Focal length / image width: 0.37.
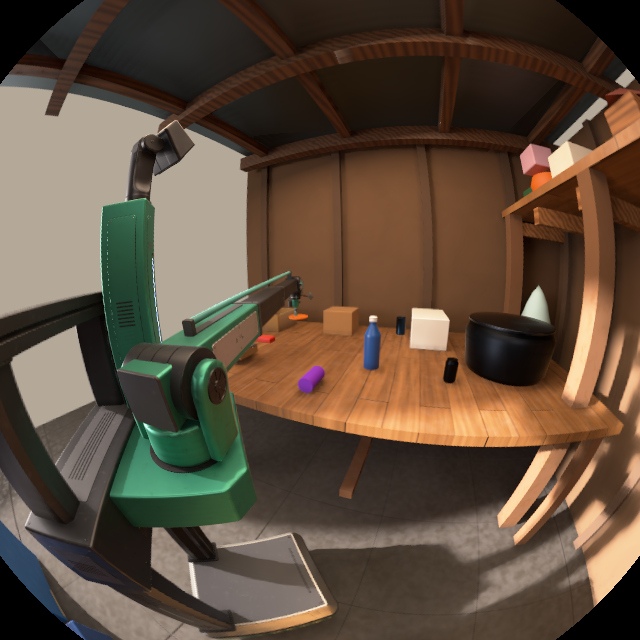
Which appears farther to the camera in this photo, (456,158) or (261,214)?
(261,214)

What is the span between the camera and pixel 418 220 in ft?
5.562

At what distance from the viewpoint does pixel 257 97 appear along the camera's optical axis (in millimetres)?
1056

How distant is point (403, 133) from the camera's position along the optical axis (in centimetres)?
139.5

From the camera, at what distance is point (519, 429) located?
54.6 centimetres

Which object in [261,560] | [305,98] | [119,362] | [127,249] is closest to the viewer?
[127,249]

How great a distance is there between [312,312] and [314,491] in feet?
4.937

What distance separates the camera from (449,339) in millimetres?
1569

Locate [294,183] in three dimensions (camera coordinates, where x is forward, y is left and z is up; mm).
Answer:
(2009, 241, 1293)

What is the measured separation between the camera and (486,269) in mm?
1562

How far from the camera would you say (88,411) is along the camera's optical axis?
169.7 cm

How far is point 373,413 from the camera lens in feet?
2.548

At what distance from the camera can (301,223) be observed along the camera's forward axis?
6.791 feet

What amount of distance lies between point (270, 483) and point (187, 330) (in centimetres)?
144.6

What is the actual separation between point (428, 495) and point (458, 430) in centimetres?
96.2

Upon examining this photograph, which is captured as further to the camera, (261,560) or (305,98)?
(305,98)

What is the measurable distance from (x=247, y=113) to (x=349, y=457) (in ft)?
8.767

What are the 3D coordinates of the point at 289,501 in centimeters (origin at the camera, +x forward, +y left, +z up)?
(118.7, 19.0, -113.1)

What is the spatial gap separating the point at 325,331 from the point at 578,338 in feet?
5.228

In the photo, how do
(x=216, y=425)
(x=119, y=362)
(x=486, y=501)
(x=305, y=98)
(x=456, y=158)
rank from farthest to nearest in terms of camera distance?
1. (x=456, y=158)
2. (x=305, y=98)
3. (x=486, y=501)
4. (x=119, y=362)
5. (x=216, y=425)

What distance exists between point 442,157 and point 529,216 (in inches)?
33.38

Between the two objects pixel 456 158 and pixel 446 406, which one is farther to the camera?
pixel 456 158

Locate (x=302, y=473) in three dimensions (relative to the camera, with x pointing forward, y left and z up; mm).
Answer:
(1439, 123, -1075)
